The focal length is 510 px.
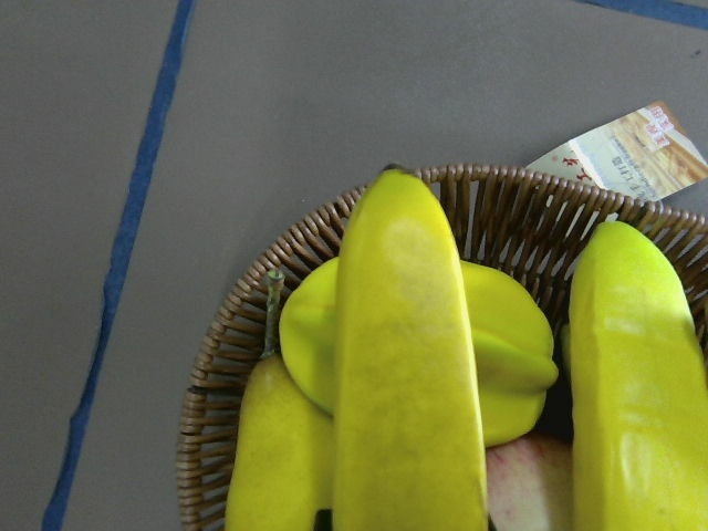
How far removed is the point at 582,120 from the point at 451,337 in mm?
171

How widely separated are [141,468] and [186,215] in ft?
0.41

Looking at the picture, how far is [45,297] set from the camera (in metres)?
0.25

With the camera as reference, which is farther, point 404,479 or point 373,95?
point 373,95

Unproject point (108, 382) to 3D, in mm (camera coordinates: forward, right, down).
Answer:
(248, -120, 58)

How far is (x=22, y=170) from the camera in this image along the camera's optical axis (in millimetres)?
254

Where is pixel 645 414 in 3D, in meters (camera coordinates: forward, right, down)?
(0.142, 0.081, 0.042)

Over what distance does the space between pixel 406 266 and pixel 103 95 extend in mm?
206

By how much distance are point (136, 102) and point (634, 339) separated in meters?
0.24

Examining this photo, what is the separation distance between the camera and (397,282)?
0.407ft

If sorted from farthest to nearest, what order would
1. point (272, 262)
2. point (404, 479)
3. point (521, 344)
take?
point (272, 262) > point (521, 344) > point (404, 479)

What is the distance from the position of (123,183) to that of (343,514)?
0.659ft

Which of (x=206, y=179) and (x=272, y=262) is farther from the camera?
(x=206, y=179)

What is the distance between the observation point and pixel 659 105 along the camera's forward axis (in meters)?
0.24

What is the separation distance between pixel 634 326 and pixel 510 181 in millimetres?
70

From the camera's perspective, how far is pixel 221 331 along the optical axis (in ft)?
0.66

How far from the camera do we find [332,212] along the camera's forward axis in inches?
7.90

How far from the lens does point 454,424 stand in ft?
0.37

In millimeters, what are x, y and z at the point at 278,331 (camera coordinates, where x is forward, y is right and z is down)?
(202, -30, 27)

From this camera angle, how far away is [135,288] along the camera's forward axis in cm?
24.9

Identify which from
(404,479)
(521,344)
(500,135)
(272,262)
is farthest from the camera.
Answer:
(500,135)

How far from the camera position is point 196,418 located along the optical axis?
0.660 feet

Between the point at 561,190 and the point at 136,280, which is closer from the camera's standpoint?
the point at 561,190
